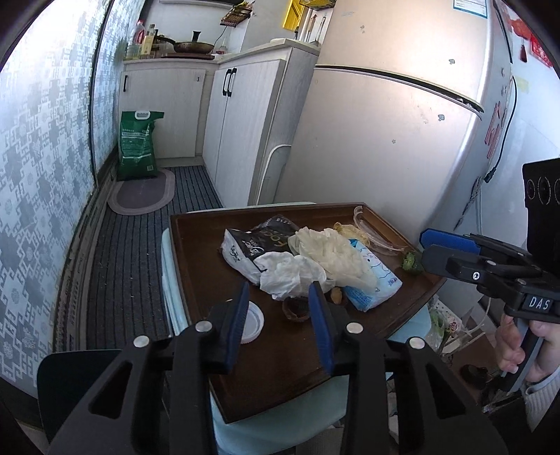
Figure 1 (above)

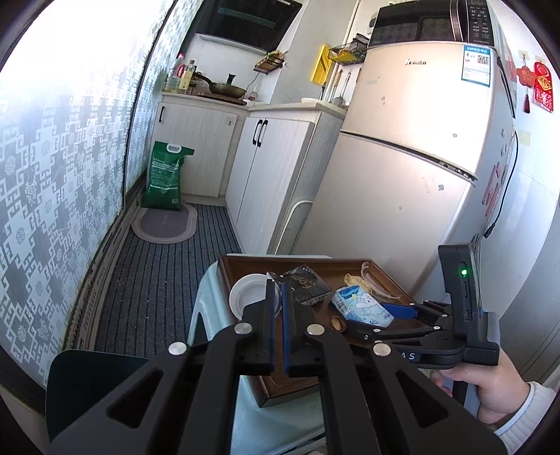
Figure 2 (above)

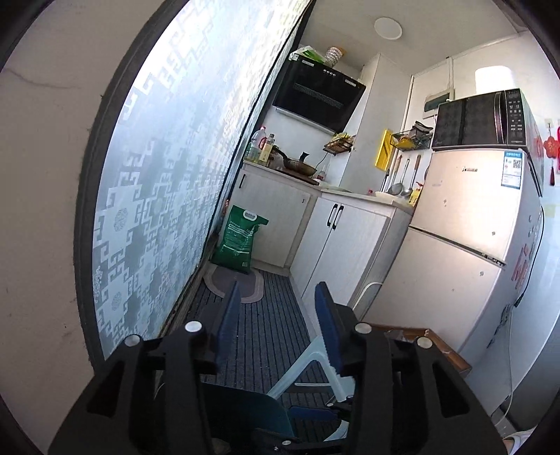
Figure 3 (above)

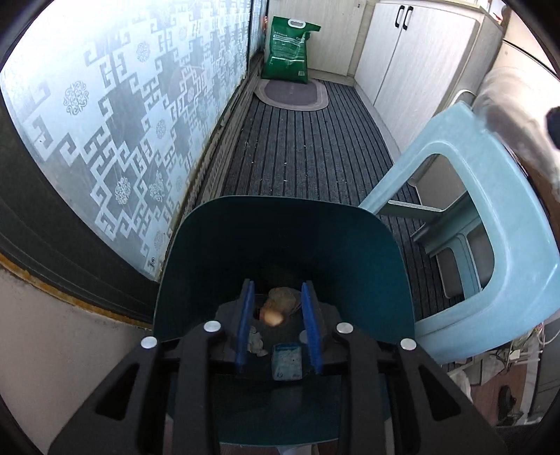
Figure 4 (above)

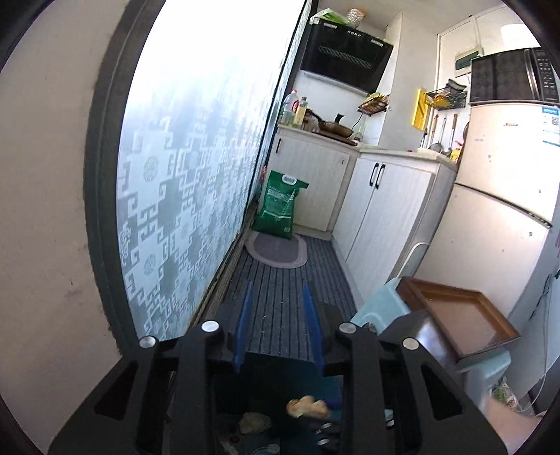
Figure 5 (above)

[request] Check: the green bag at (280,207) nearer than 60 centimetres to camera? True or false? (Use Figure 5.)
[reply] false
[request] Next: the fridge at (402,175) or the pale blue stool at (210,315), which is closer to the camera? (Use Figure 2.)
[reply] the pale blue stool
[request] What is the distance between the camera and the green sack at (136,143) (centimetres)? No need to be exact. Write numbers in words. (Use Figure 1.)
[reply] ninety-seven centimetres
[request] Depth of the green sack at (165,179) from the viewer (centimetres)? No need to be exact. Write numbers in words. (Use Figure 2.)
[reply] one hundred sixteen centimetres
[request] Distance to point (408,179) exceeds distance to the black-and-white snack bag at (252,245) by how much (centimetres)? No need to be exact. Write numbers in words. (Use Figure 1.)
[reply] eleven centimetres
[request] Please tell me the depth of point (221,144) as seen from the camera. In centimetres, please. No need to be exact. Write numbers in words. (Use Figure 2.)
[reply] one hundred twenty-nine centimetres
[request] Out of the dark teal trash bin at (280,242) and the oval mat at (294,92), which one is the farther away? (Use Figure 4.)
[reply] the oval mat
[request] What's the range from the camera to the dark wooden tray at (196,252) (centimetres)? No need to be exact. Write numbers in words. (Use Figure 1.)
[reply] eighteen centimetres
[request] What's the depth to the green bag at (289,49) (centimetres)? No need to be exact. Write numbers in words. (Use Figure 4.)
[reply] eighty-six centimetres
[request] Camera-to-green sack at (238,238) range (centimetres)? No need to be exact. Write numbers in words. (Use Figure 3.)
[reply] one hundred forty-three centimetres
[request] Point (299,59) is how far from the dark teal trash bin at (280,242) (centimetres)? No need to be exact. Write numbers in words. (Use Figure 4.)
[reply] one hundred sixteen centimetres
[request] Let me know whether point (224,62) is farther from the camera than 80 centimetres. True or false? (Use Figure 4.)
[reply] false
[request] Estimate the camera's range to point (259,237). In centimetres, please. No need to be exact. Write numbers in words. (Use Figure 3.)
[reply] one hundred fifty-six centimetres
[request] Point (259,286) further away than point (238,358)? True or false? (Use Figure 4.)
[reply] true
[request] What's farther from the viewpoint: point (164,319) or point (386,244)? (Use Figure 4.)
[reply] point (386,244)
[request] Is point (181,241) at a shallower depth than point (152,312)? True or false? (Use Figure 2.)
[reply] false
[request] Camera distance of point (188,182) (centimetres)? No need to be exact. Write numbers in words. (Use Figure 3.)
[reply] forty-three centimetres
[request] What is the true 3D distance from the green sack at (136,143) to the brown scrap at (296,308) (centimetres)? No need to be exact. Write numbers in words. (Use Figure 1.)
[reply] one hundred twenty-nine centimetres
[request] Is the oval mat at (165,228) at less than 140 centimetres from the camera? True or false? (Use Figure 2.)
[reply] true
